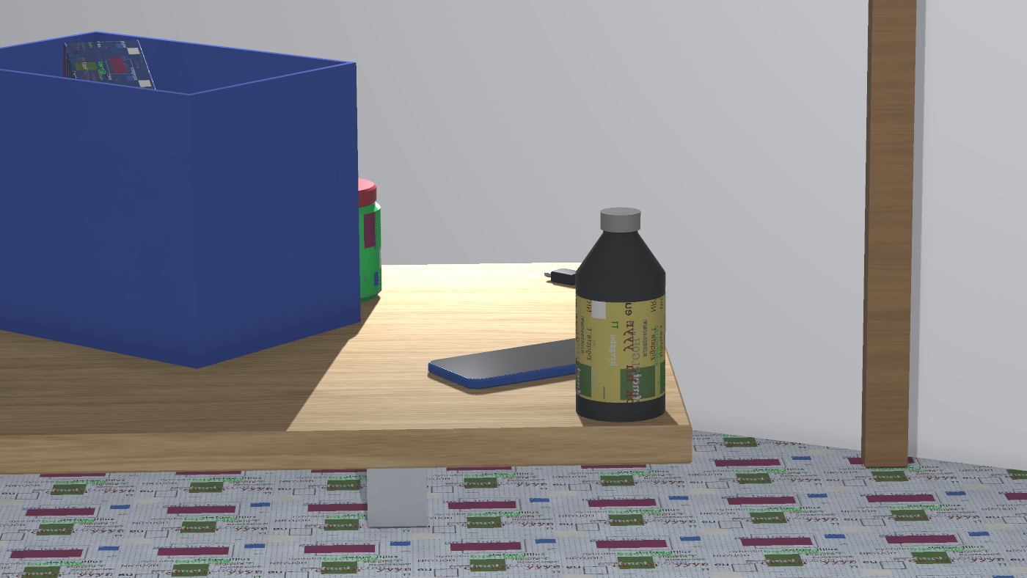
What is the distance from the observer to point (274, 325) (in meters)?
2.794

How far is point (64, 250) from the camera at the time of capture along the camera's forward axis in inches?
110.10

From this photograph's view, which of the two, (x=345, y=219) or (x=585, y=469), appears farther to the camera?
(x=585, y=469)

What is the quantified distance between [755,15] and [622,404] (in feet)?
10.419

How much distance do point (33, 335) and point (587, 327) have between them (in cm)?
53.3

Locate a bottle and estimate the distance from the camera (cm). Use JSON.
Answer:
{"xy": [620, 325], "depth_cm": 254.3}

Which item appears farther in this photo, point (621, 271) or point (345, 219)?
point (345, 219)

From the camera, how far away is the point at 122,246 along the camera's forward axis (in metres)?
2.754

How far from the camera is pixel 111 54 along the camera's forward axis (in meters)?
2.892

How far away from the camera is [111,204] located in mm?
2753

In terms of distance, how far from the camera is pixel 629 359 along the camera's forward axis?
2.549 meters

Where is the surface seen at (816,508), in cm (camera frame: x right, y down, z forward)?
(47.8, 34.6, 541.4)

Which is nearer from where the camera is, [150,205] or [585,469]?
[150,205]

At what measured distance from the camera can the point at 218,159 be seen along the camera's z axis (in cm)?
271.5

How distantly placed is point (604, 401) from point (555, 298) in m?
0.409

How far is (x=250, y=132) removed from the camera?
2740 mm

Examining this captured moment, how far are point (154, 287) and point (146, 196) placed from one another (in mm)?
74

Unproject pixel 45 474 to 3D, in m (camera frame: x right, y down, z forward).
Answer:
(-0.767, 0.305, 5.634)
